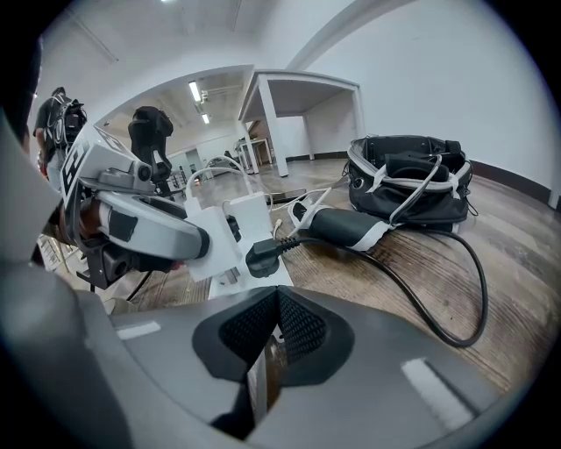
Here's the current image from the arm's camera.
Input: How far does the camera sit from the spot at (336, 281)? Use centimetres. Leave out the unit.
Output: 14.3
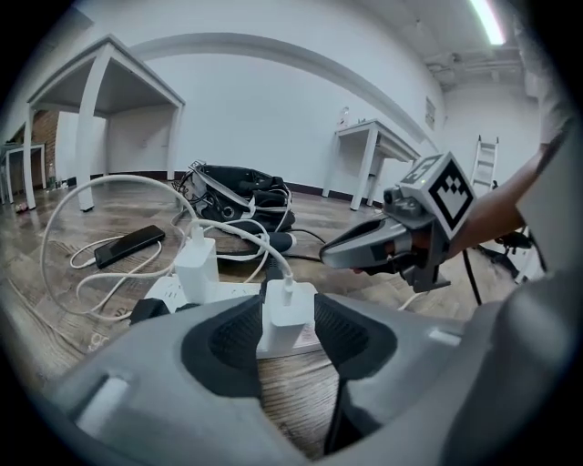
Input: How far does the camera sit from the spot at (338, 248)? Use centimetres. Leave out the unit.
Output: 16.5
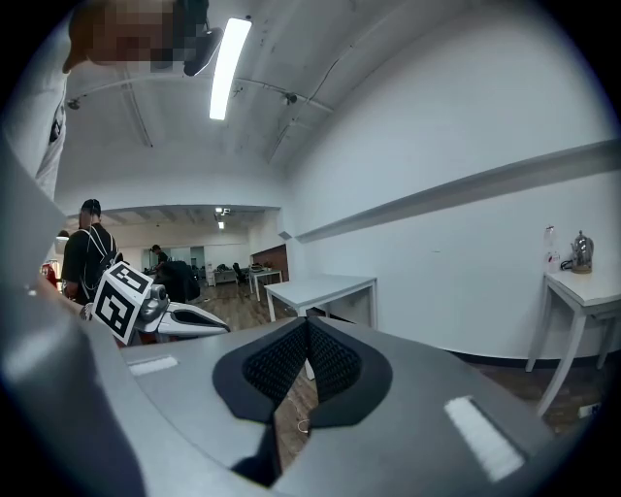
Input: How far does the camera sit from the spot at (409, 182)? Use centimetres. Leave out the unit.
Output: 105.4
